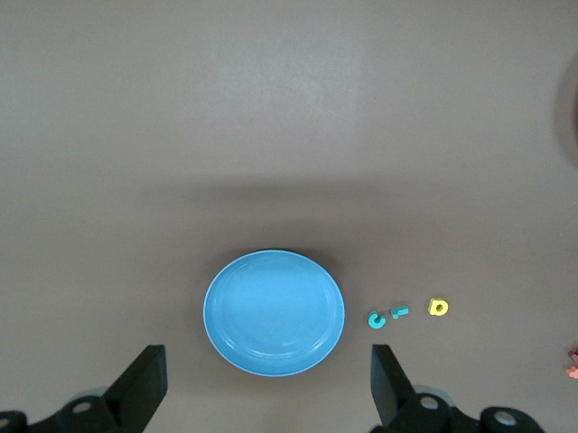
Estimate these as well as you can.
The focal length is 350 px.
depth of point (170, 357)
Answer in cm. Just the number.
53.4
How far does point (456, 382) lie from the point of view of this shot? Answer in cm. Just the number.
54.8
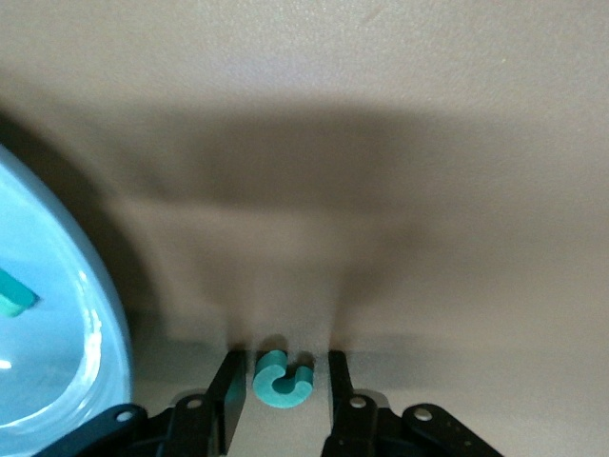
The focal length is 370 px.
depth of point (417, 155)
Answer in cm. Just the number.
12.0
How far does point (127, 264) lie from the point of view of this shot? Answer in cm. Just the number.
13.6
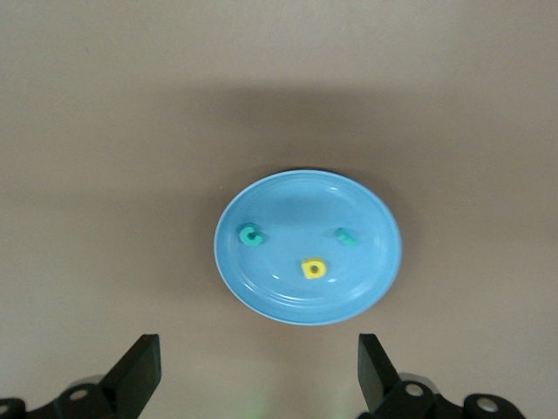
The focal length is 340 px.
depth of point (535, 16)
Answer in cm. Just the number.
26.9
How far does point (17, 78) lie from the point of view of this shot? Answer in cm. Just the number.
32.1
